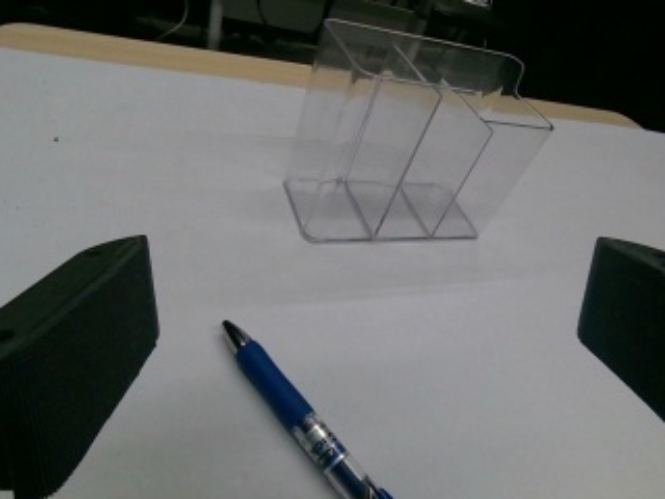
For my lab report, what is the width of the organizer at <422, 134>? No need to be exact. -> 13 centimeters
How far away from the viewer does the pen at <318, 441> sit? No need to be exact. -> 17 centimeters
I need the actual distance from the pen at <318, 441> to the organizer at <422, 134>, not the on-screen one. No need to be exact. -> 15 centimeters
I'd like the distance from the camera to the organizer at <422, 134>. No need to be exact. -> 22 centimeters
